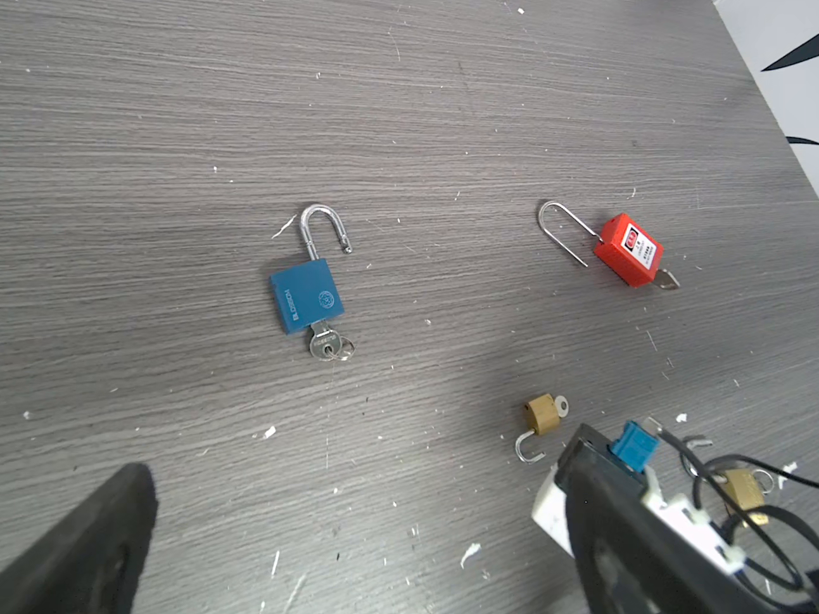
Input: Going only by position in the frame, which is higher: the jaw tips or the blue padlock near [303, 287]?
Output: the blue padlock near [303, 287]
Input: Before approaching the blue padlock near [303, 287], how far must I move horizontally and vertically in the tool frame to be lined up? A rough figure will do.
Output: left 3 centimeters / down 5 centimeters
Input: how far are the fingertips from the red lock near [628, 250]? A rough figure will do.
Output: approx. 35 centimeters
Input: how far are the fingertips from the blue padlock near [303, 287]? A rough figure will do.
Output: approx. 17 centimeters
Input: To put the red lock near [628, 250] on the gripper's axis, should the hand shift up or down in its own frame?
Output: down
